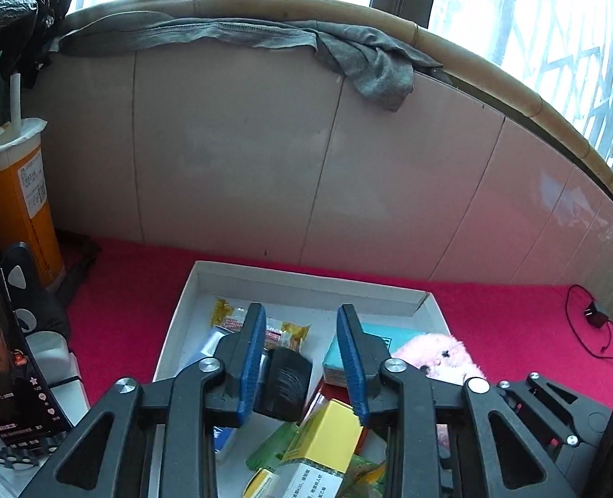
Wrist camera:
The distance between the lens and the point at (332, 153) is 26.5 cm.
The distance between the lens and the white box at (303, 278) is 27.0 cm.
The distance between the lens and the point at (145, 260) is 28.4 cm.
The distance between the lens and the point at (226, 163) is 26.0 cm.
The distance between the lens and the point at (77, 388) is 14.7 cm.
